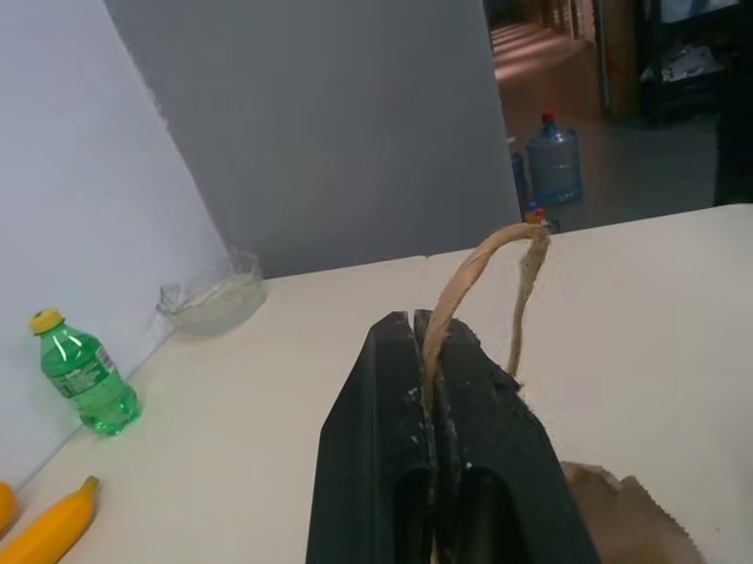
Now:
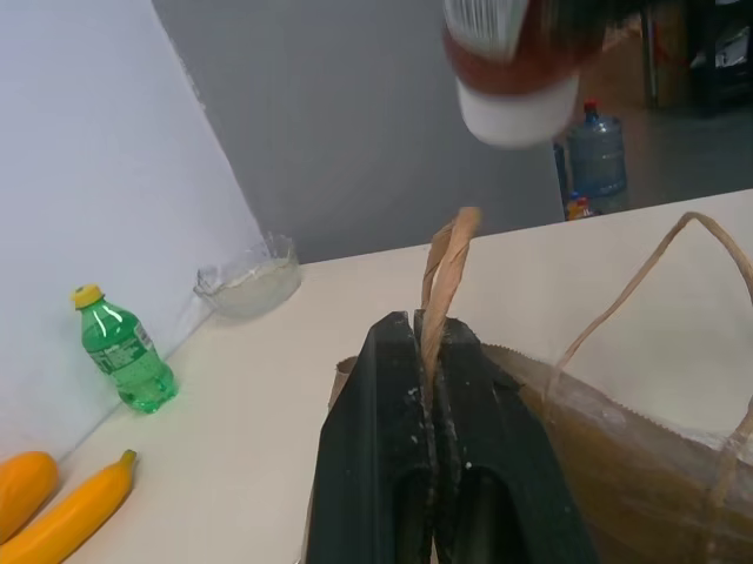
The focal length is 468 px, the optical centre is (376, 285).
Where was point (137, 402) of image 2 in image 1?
[99, 425]
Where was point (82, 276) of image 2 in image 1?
[40, 298]
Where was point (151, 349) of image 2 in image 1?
[113, 372]
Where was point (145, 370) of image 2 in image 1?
[107, 393]
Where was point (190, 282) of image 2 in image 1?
[152, 300]
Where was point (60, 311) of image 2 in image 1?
[19, 338]
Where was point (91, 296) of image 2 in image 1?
[50, 321]
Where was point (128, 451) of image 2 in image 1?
[91, 478]
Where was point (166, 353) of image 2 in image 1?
[128, 372]
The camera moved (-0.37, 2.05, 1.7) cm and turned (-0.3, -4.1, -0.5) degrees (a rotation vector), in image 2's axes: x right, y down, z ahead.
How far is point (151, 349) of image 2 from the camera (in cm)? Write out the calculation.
Same point in image 1: (113, 372)
Lens distortion: small
Corrected for the turn = (113, 372) rotated by (0.3, 4.1, 0.5) degrees = (155, 364)
Disparity in y = 364 - 349 = 15 px
Pixels from centre = 364 - 285 = 79 px
Depth = (focal length * move down - pixels from centre * move ahead) / disparity = (468 * 2.05 - 79 * 1.7) / 15 = (959.4 - 134.3) / 15 = 825.1 / 15 = 55.0 cm
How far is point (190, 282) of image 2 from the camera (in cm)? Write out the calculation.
Same point in image 1: (152, 300)
Lens distortion: small
Corrected for the turn = (152, 300) rotated by (0.3, 4.1, 0.5) degrees = (192, 295)
Disparity in y = 295 - 282 = 13 px
Pixels from centre = 295 - 285 = 10 px
Depth = (focal length * move down - pixels from centre * move ahead) / disparity = (468 * 2.05 - 10 * 1.7) / 13 = (959.4 - 17) / 13 = 942.4 / 13 = 72.5 cm
